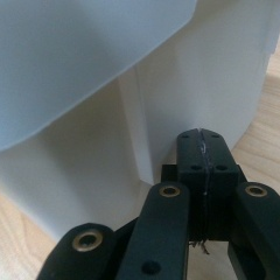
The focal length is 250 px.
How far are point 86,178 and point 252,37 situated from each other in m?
0.095

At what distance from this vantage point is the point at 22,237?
6.15 inches

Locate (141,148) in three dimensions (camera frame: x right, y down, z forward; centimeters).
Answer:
(0.1, 0.3, 8.7)

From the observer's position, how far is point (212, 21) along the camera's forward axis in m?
0.079

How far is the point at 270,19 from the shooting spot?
0.404ft

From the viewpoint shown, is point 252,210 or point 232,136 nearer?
point 252,210

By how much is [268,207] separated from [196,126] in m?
0.053

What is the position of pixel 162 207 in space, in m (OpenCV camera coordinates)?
(0.006, 0.017, 0.065)

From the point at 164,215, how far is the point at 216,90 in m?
0.063

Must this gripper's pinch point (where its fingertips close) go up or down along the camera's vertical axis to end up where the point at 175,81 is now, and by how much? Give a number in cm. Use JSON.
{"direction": "up", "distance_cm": 2.5}

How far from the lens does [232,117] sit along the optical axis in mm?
152

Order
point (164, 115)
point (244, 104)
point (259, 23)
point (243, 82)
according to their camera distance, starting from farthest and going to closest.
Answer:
point (244, 104) > point (243, 82) > point (259, 23) > point (164, 115)

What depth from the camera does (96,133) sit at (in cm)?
7.4

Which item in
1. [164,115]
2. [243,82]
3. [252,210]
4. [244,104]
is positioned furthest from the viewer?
[244,104]

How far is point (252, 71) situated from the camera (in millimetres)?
141

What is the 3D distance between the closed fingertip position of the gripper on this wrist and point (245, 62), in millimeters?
54

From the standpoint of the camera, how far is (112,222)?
10.0cm

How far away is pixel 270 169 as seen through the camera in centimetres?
16.0

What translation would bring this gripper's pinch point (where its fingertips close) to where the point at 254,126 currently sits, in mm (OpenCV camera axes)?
(67, -17, 79)

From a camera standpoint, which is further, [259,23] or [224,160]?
[259,23]

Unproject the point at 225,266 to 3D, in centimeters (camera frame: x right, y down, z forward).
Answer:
(4.4, 6.5, 12.4)

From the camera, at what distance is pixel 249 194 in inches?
2.67

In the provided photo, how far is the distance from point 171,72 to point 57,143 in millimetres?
38

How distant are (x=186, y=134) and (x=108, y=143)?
0.033 m

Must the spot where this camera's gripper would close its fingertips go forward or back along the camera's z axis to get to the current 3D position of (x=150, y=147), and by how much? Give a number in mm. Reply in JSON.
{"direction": "back", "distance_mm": 23}

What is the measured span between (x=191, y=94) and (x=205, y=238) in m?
0.049
